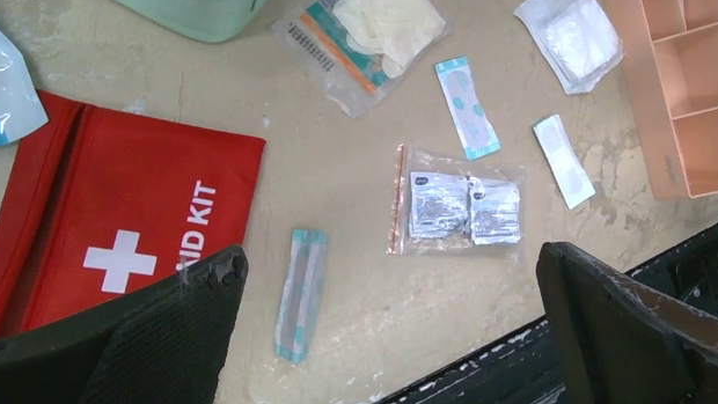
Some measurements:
The approach-axis offset between the TCP and the red pouch is one hundred nine millimetres.
To bring the tool in line with the red pouch, nudge it left.
